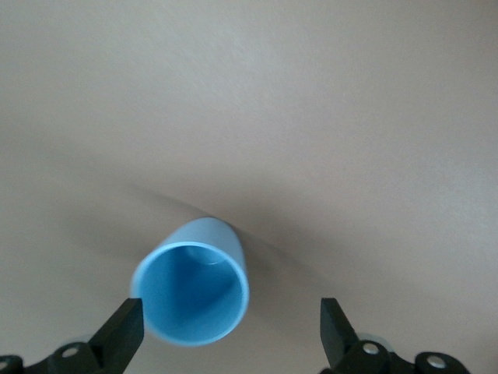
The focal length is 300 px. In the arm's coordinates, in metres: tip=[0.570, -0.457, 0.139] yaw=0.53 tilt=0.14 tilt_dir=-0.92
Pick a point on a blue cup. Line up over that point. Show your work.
Blue cup: at (191, 292)
Where the gripper would land: (235, 264)
Gap right in the image: about -0.040 m
Gap up in the image: about -0.044 m
Image right, in the arm's axes = (cos(yaw), sin(yaw)) = (cos(0.53), sin(0.53)) = (0.863, 0.506)
Image up, in the arm's axes = (-sin(yaw), cos(yaw)) = (-0.506, 0.863)
Move = gap right * image right + gap up * image up = -0.040 * (0.863, 0.506) + (-0.044) * (-0.506, 0.863) = (-0.012, -0.058) m
Target = tip + move = (0.570, -0.457) + (-0.012, -0.058) = (0.558, -0.515) m
Distance to move = sqrt((-0.012)^2 + (-0.058)^2) = 0.059 m
Lined up before moving (within 0.02 m)? 0.059 >= 0.02, so no
